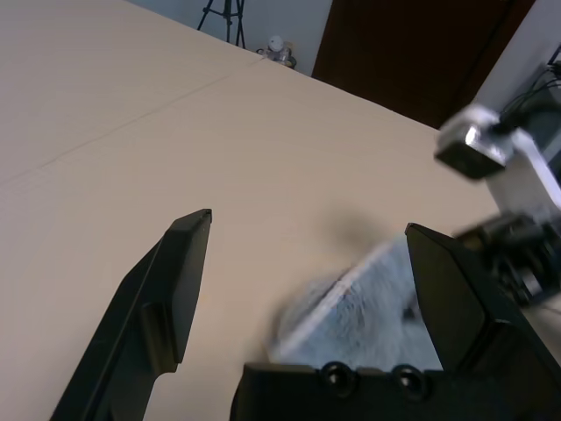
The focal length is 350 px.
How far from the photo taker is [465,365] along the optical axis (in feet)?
0.284

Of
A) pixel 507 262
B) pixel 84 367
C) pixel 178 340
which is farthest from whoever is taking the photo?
pixel 507 262

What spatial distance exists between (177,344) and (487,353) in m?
0.075

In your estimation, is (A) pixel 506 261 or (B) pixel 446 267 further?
(A) pixel 506 261

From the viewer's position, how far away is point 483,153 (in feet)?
0.794

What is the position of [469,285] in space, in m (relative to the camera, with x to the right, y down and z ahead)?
(0.048, 0.019, 0.088)

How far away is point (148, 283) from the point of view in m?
0.082

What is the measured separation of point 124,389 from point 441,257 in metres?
0.088

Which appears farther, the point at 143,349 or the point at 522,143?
the point at 522,143

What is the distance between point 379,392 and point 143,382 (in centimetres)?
5.2

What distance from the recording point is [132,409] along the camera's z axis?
7.3 cm

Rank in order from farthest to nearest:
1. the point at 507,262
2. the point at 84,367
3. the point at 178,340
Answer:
1. the point at 507,262
2. the point at 178,340
3. the point at 84,367

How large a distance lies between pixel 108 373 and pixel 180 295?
0.026m

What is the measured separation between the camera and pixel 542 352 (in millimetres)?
70

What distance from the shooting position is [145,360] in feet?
0.257

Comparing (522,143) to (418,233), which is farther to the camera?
(522,143)

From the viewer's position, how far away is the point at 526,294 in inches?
8.80

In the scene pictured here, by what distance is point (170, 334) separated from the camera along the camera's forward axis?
0.272 ft

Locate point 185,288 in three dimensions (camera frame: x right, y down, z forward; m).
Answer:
(-0.025, 0.020, 0.091)

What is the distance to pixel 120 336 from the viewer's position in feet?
0.224

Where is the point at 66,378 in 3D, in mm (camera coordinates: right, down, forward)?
(-144, 112, 231)

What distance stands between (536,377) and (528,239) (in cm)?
19.1

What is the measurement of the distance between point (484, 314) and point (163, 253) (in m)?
0.080
